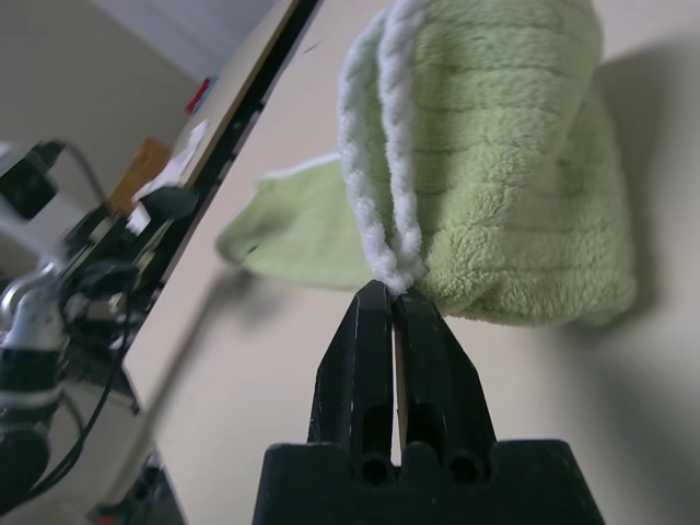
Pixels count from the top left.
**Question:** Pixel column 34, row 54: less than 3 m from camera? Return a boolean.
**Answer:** True

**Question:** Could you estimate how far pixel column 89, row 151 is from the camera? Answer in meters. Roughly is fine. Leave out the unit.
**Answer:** 2.2

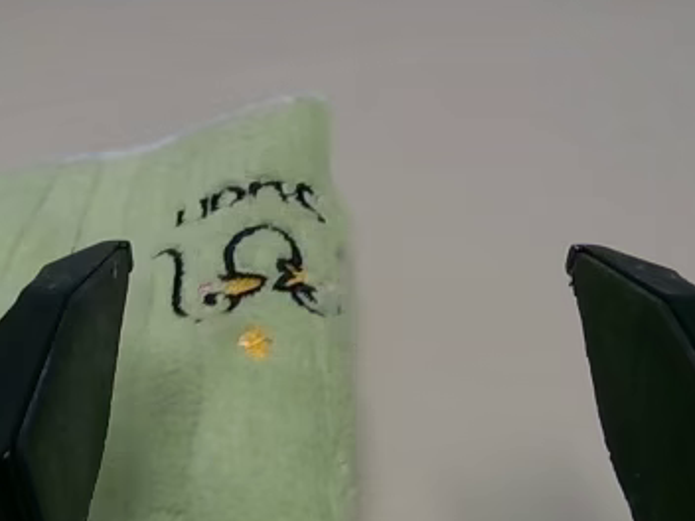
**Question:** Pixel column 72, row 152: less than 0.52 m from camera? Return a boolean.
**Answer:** True

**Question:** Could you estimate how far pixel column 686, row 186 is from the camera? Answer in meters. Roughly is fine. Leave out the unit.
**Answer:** 0.3

